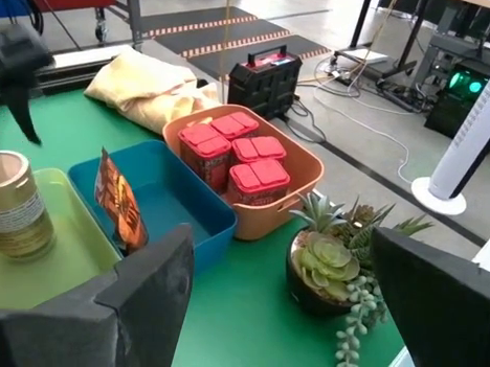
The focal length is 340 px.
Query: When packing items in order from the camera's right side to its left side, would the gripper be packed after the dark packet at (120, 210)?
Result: no
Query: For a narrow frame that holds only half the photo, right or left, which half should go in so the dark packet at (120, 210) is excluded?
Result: right
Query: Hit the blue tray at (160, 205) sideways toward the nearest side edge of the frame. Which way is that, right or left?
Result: left
